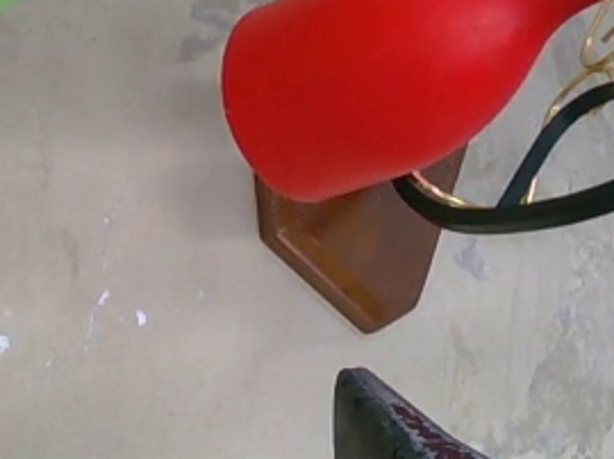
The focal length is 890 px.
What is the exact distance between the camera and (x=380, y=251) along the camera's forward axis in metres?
0.519

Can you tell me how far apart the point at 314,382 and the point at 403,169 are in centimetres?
19.0

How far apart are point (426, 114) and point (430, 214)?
164 millimetres

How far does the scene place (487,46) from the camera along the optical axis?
29.0cm

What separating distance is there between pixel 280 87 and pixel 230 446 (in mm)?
196

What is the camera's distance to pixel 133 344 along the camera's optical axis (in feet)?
1.318

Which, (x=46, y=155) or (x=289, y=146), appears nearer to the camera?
(x=289, y=146)

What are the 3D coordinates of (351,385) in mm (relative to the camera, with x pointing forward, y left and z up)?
(136, -7, -24)

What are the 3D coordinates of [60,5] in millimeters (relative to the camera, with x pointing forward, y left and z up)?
(412, 117, 107)

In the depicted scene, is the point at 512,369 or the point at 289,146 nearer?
the point at 289,146

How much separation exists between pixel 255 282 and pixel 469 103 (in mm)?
196

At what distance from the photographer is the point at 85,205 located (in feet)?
1.309

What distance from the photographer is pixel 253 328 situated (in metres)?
0.456

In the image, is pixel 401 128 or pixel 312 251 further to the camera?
pixel 312 251

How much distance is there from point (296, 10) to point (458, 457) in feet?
0.777

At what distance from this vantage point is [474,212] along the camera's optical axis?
426 millimetres

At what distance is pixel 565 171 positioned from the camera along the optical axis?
28.35 inches

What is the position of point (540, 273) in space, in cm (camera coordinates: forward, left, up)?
(66.2, -16.7, -3.2)

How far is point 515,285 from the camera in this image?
0.635m

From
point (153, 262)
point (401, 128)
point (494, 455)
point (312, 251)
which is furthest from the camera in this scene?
point (494, 455)

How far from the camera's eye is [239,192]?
0.470m

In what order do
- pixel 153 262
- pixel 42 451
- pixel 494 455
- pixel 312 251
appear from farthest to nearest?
1. pixel 494 455
2. pixel 312 251
3. pixel 153 262
4. pixel 42 451

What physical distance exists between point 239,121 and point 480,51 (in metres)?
0.090
